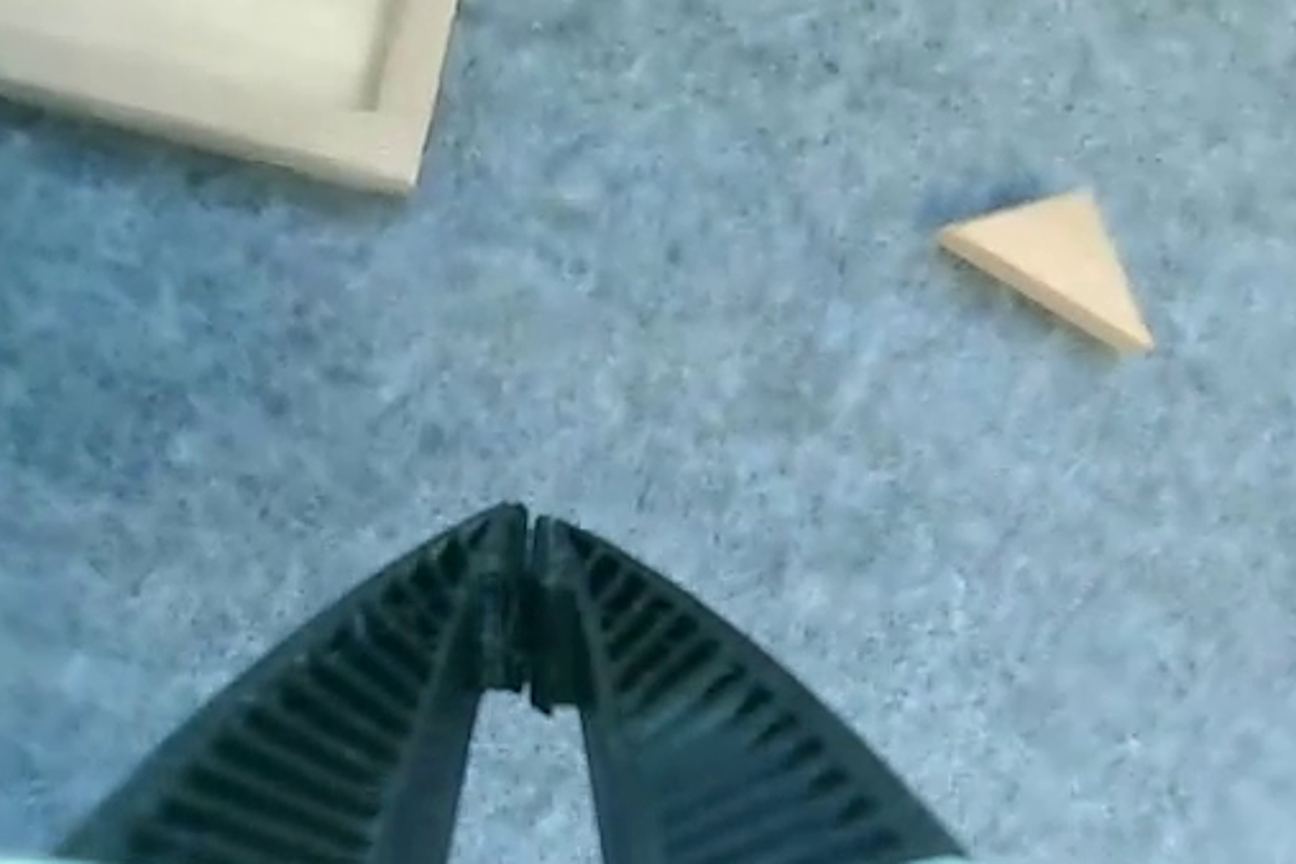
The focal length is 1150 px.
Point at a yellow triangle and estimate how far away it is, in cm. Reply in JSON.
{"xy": [1049, 249], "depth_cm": 22.5}
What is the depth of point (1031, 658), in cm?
21.8
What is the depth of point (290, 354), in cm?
19.2
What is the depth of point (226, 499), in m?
0.185
